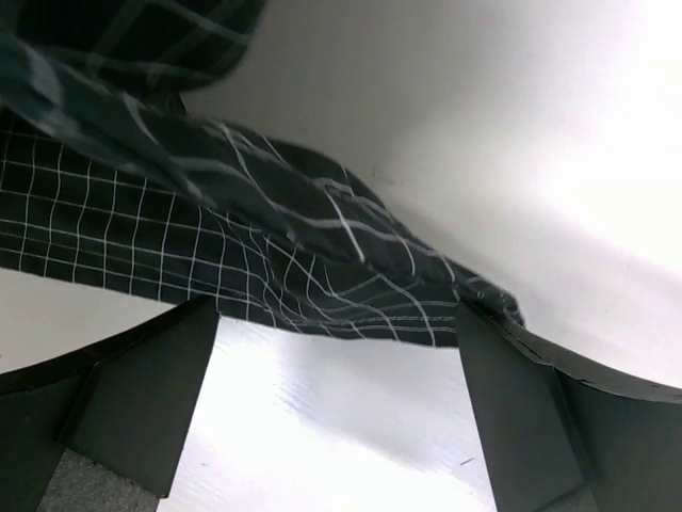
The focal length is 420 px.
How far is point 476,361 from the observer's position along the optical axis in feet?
0.409

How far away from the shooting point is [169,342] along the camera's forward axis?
4.42 inches

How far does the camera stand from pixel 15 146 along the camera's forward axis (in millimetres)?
211

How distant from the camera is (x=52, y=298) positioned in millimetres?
234

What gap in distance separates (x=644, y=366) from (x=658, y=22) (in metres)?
0.160

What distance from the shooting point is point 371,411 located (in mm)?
215

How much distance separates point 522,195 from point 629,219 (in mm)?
50

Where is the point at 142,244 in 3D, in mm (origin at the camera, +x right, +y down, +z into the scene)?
(-106, -4, 211)

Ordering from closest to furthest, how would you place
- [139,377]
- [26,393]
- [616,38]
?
1. [26,393]
2. [139,377]
3. [616,38]

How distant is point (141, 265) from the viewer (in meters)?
0.214

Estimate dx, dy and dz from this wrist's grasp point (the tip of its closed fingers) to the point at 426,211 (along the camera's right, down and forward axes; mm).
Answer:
(44, -39, 59)

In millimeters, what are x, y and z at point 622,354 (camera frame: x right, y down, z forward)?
(130, 49, 198)

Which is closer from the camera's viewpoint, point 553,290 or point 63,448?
point 63,448

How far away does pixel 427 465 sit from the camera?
213mm

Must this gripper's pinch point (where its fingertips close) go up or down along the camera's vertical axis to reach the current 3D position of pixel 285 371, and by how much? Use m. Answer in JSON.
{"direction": "down", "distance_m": 0.043}

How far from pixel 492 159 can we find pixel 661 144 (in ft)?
0.250

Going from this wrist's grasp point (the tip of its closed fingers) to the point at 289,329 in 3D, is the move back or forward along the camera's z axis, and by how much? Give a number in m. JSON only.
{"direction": "forward", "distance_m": 0.069}

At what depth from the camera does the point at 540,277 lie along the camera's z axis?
0.202 m

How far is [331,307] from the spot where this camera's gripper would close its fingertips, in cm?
5.3

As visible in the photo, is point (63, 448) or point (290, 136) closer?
point (63, 448)

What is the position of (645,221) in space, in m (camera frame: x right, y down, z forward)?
(0.138, -0.015, 0.194)

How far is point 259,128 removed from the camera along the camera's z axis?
8.51 inches

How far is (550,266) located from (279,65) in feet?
0.552

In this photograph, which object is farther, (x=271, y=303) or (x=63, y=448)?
(x=271, y=303)

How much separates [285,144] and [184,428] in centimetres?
13.8

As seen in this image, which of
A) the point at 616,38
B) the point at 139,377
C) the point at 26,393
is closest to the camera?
the point at 26,393

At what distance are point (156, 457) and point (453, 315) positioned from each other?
12.6cm
